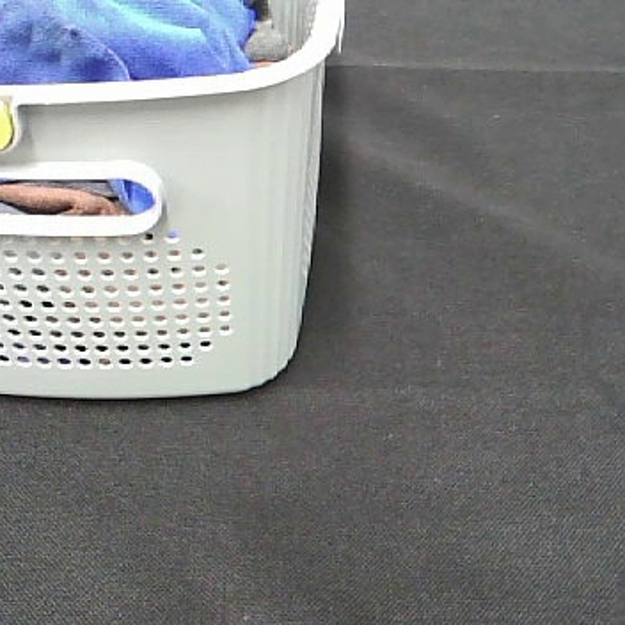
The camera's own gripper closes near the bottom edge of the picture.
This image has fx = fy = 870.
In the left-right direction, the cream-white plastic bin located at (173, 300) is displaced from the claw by 0.040 meters left.
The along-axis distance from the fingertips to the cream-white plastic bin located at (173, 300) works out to 0.288 meters.
